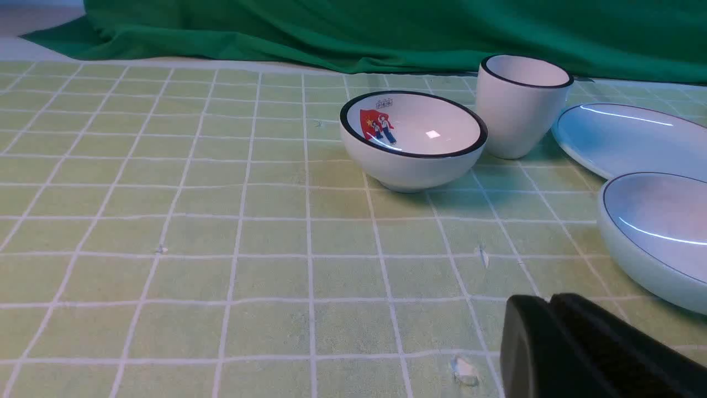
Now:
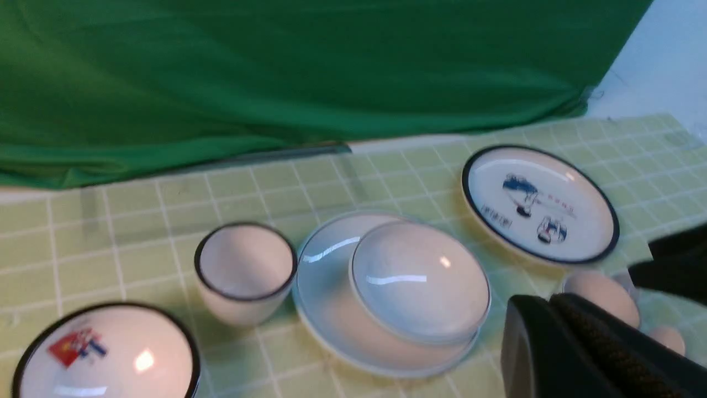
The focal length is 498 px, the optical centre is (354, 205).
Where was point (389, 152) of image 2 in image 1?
[634, 87]
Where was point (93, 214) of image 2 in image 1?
[376, 85]
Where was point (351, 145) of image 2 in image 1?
[594, 79]
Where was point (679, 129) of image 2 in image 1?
out of view
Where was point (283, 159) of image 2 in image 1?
hidden
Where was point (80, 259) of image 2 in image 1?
hidden
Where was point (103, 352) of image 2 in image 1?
[394, 139]
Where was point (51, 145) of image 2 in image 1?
[350, 38]
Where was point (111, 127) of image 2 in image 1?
[396, 28]
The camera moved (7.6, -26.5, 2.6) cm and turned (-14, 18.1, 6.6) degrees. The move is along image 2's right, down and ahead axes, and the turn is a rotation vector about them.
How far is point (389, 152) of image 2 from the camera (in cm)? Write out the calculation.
Match in image 1: (634, 87)
Lens distortion: small
Corrected for the turn = (634, 87) rotated by (14, -18.1, -6.6) degrees = (448, -53)
Disparity in y = -53 − 152 = -205 px
Pixels from centre = -53 − 205 = -258 px
Depth = (focal length × move down − pixels from centre × move ahead) / disparity = (498 × (-26.5) − (-258) × 2.6) / (-205) = (-13197 − (-670.8)) / (-205) = -12526.2 / (-205) = 61.1 cm
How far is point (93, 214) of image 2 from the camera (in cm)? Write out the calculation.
Match in image 1: (376, 85)
Lens distortion: small
Corrected for the turn = (376, 85) rotated by (14, -18.1, -6.6) degrees = (185, -57)
Disparity in y = -57 − 214 = -271 px
Pixels from centre = -57 − 205 = -262 px
Depth = (focal length × move down − pixels from centre × move ahead) / disparity = (498 × (-26.5) − (-262) × 2.6) / (-271) = (-13197 − (-681.2)) / (-271) = -12515.8 / (-271) = 46.2 cm
